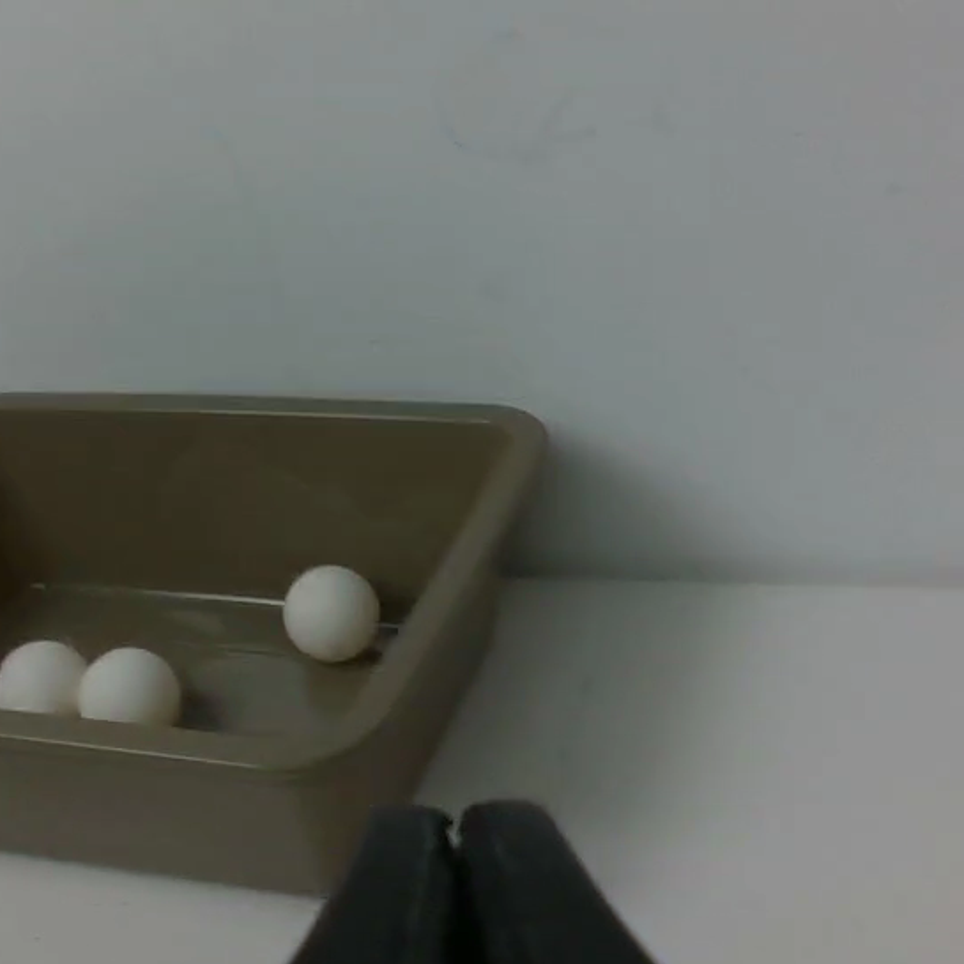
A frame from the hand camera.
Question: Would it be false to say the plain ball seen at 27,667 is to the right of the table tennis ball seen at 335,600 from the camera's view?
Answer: Yes.

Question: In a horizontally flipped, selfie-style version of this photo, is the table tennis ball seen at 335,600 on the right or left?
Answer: Right.

